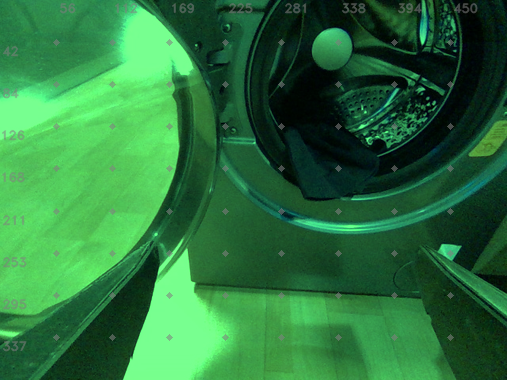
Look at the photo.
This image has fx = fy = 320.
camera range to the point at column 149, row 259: 9.2cm
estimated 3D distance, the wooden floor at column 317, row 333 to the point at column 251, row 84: 53.4cm
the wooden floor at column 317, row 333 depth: 68.7cm
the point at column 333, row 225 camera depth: 59.8cm
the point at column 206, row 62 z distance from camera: 38.9cm
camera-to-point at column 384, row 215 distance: 58.7cm
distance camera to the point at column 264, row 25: 43.5cm
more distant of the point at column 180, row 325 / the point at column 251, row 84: the point at column 180, row 325
